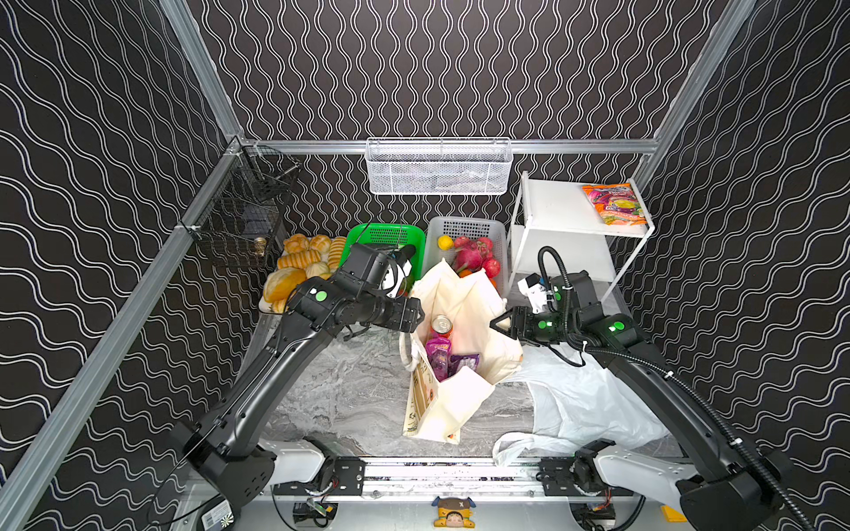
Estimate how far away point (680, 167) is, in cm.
88.3
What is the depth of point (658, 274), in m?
0.956
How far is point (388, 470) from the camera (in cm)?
77.7
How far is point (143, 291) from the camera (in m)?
0.609
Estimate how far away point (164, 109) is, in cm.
69.6
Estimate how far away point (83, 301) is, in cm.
52.0
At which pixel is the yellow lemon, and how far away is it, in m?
(445, 242), 1.176 m
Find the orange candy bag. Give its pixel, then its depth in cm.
(616, 204), 81.1 cm
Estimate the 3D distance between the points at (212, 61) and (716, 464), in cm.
121.7
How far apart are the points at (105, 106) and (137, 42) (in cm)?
17.1
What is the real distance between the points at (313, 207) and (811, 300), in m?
1.232
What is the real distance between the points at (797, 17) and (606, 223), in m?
0.460
